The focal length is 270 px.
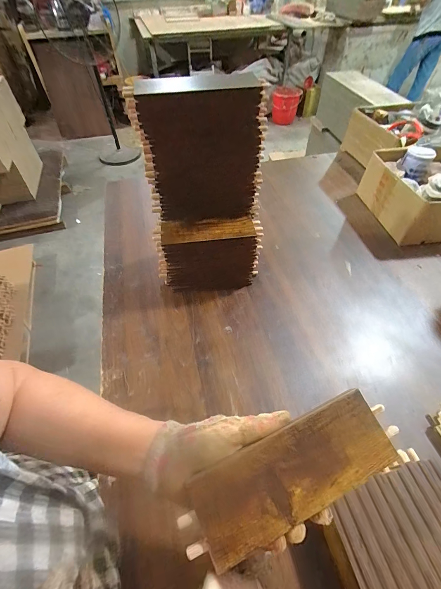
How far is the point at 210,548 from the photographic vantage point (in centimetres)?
21.0

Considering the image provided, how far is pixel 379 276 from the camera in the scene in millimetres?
610

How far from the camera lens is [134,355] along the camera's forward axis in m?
0.51

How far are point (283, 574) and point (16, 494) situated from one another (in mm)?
318

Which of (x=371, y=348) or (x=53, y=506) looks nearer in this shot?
(x=53, y=506)

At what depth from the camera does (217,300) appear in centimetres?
58.2

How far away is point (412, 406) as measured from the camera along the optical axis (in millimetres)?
449

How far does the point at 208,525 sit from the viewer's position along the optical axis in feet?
0.71

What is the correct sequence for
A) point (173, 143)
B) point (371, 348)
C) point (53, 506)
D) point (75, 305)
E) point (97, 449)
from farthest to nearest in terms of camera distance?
point (75, 305), point (371, 348), point (173, 143), point (97, 449), point (53, 506)

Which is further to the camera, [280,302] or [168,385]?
[280,302]

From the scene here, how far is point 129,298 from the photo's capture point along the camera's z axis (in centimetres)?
59.2

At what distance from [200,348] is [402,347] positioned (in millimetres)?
372

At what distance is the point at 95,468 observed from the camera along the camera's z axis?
26.3 centimetres

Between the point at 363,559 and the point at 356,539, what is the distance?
0.02 metres

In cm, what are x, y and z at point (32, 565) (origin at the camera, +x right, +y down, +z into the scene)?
(-12.0, 17.2, 17.4)

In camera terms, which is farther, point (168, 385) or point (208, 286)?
point (208, 286)

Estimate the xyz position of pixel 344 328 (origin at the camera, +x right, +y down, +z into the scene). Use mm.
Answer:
(242, 65, 534)

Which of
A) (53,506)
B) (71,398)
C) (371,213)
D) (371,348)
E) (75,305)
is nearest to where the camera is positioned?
(53,506)

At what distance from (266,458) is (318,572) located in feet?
0.73

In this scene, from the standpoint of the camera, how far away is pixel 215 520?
217mm

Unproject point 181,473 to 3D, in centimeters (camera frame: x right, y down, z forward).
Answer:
(-3.4, 15.4, 23.6)

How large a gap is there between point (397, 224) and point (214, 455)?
0.68m

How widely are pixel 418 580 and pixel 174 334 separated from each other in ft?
1.44
